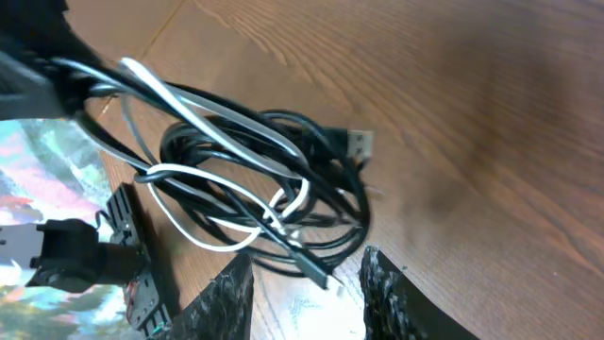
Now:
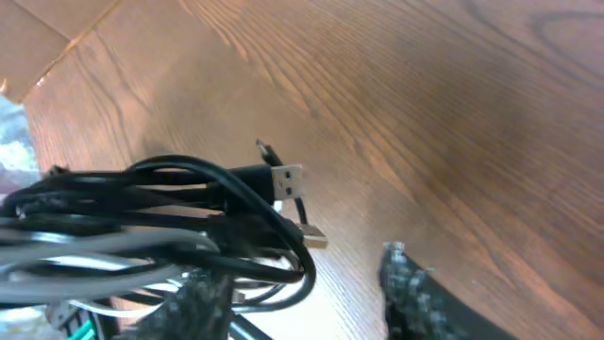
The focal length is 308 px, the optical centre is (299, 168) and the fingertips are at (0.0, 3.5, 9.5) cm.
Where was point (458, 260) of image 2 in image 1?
[532, 250]
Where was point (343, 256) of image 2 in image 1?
[399, 251]
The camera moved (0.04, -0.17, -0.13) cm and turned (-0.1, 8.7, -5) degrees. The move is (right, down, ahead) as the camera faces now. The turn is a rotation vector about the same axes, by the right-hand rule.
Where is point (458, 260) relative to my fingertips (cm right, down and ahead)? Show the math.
Same point in image 1: (532, 250)
Lens distortion: small
Without the rotation = (532, 250) rotated by (0.1, -8.7, 5) degrees = (459, 258)
Disparity in y = 258 - 260 = -2 px, too small to triangulate
Depth by eye ≈ 28.5 cm
Right of the camera ≈ 14.9 cm
Down from the camera ≈ 8.6 cm
From the fingertips = (right, down, depth) - fingertips = (14.9, 8.6, 28.5) - (0.0, 3.5, 9.5) = (14.9, 5.1, 19.0) cm
Would the fingertips close on that exact spot? no
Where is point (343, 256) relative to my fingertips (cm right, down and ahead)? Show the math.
Same point in image 1: (399, 251)
Lens distortion: small
Without the rotation = (399, 251) rotated by (0.1, -8.7, 5) degrees = (342, 254)
Disparity in y = 254 - 256 = -2 px, too small to triangulate
Depth by eye ≈ 32.7 cm
Right of the camera = (x - centre x) × depth / focal length = (343 - 299) × 32.7 / 308 = 4.7 cm
Down from the camera = (y - centre y) × depth / focal length = (256 - 168) × 32.7 / 308 = 9.3 cm
From the fingertips = (right, down, depth) - fingertips = (4.7, 9.3, 32.7) - (0.0, 3.5, 9.5) = (4.7, 5.8, 23.2) cm
Would the fingertips close on that exact spot? no
